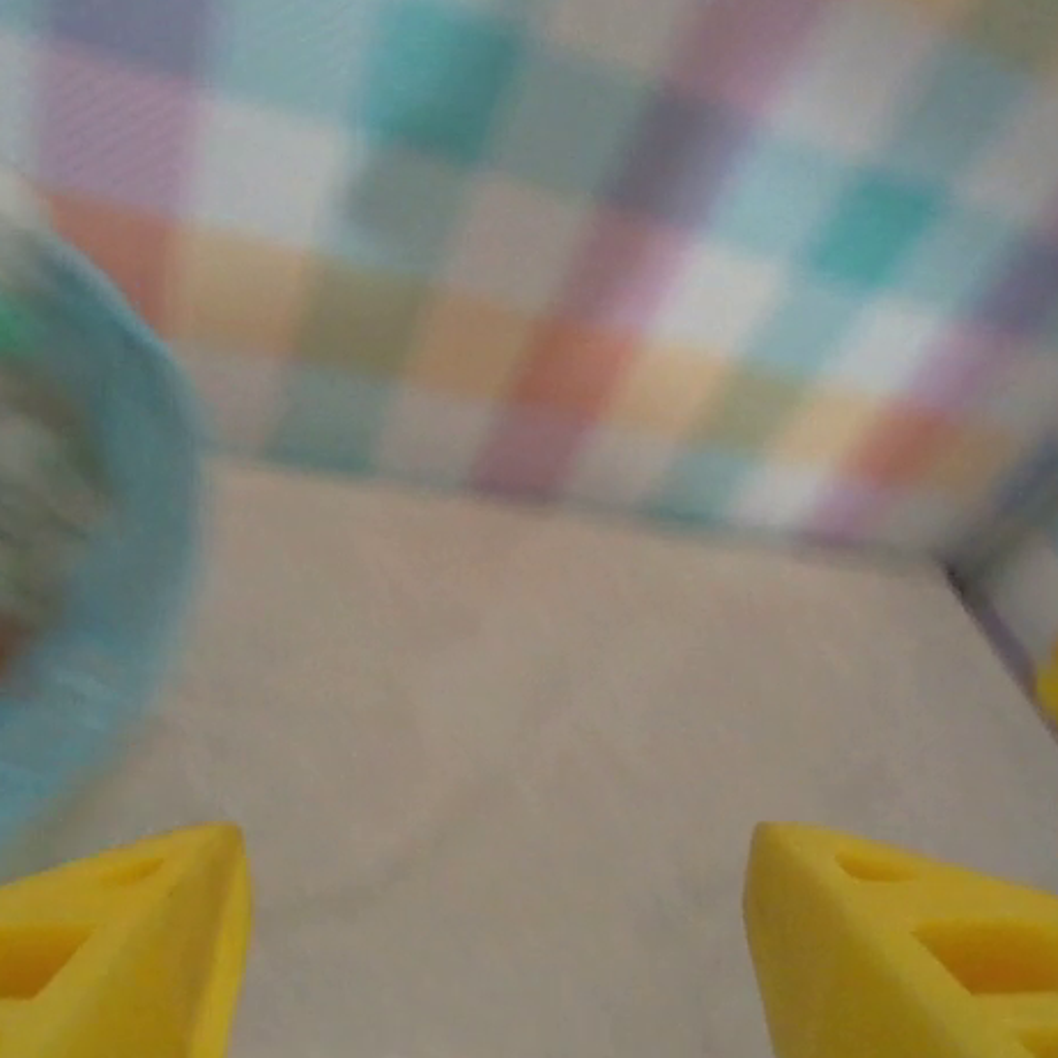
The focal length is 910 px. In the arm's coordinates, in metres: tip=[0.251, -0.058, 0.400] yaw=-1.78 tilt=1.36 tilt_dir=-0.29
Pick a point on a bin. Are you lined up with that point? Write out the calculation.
Bin: pixel (116, 550)
Spot straight below the gripper: below the image
Gap right in the image ≈ -0.073 m
Gap up in the image ≈ 0.154 m
Image right, in the arm's axes = (cos(yaw), sin(yaw)) = (cos(-1.78), sin(-1.78)) = (-0.208, -0.978)
Image up, in the arm's axes = (-sin(yaw), cos(yaw)) = (0.978, -0.208)
Move = gap right × image right + gap up × image up = -0.073 × (-0.208, -0.978) + 0.154 × (0.978, -0.208) = (0.166, 0.039) m
Goal = tip + move = (0.251, -0.058) + (0.166, 0.039) = (0.417, -0.019) m
Distance to move = √(0.166² + 0.039²) = 0.171 m
Lined up (within 0.02 m)? 0.171 ≥ 0.02, so no
